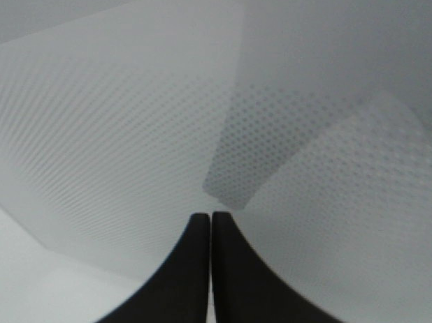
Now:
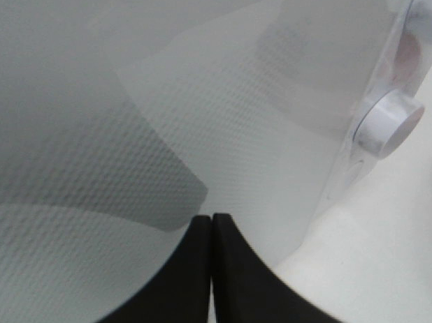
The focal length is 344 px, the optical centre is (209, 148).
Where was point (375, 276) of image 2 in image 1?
out of view
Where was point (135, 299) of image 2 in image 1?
on the gripper
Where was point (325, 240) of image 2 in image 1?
out of view
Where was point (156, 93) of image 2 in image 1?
out of view
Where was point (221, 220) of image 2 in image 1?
on the gripper
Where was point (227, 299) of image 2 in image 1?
on the gripper
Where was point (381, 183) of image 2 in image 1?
out of view
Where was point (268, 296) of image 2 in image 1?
on the gripper
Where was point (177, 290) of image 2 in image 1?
on the gripper
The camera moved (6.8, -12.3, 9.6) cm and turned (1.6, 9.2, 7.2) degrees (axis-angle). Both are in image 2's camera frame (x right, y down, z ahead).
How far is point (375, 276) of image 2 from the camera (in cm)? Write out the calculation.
In image 1: out of view, so can't triangulate
Depth by eye ~ 25.3 cm
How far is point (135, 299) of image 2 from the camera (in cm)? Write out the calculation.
In image 1: it moves with the camera, so can't triangulate
Depth by eye ~ 6.9 cm
